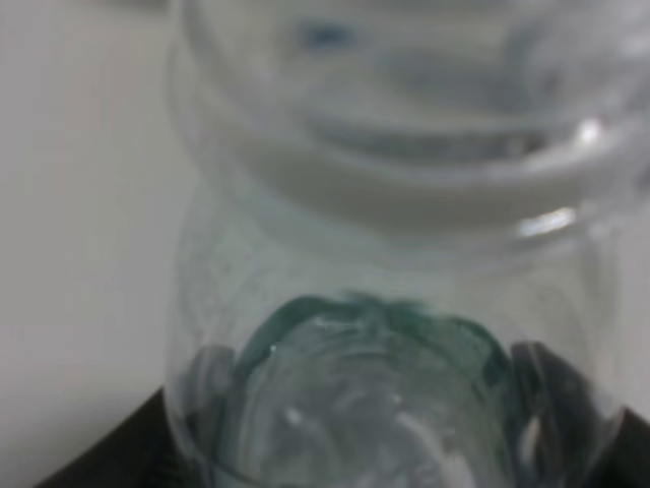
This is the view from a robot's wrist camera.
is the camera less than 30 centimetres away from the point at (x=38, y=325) Yes
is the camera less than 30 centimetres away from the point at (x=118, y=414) Yes
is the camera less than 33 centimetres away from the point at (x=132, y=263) Yes
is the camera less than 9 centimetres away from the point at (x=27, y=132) No
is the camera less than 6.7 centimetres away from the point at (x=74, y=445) No
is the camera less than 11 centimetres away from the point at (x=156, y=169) No
